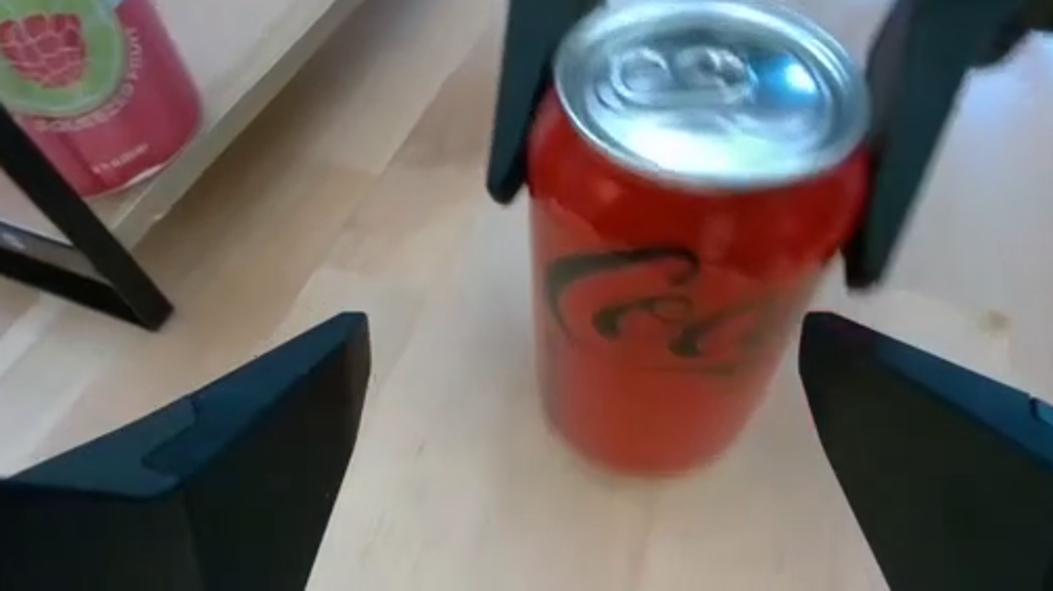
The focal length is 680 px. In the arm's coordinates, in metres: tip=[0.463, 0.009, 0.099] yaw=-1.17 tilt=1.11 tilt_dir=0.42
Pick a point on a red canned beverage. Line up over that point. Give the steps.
Red canned beverage: at (696, 163)
Going straight down, the gripper lands at: (565, 550)
Gap right in the picture ≈ 0.018 m
Gap up in the picture ≈ 0.017 m
Picture right, in the arm's axes = (cos(yaw), sin(yaw)) = (cos(-1.17), sin(-1.17)) = (0.390, -0.921)
Picture up, in the arm's axes = (-sin(yaw), cos(yaw)) = (0.921, 0.390)
Move = gap right × picture right + gap up × picture up = 0.018 × (0.390, -0.921) + 0.017 × (0.921, 0.390) = (0.023, -0.010) m
New position = tip + move = (0.463, 0.009) + (0.023, -0.010) = (0.486, -0.001) m
Distance to move = √(0.023² + (-0.010)²) = 0.025 m
Lined up to begin with (within 0.02 m)? 0.025 ≥ 0.02, so no
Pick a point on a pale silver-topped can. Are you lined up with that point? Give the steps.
Pale silver-topped can: at (713, 92)
Going straight down, the gripper lands at: (565, 550)
Gap right in the picture ≈ 0.024 m
Gap up in the picture ≈ 0.034 m
Picture right, in the arm's axes = (cos(yaw), sin(yaw)) = (cos(-1.17), sin(-1.17)) = (0.390, -0.921)
Picture up, in the arm's axes = (-sin(yaw), cos(yaw)) = (0.921, 0.390)
Move = gap right × picture right + gap up × picture up = 0.024 × (0.390, -0.921) + 0.034 × (0.921, 0.390) = (0.041, -0.009) m
New position = tip + move = (0.463, 0.009) + (0.041, -0.009) = (0.504, 0.000) m
Distance to move = √(0.041² + (-0.009)²) = 0.042 m
Lined up (within 0.02 m)? 0.042 ≥ 0.02, so no
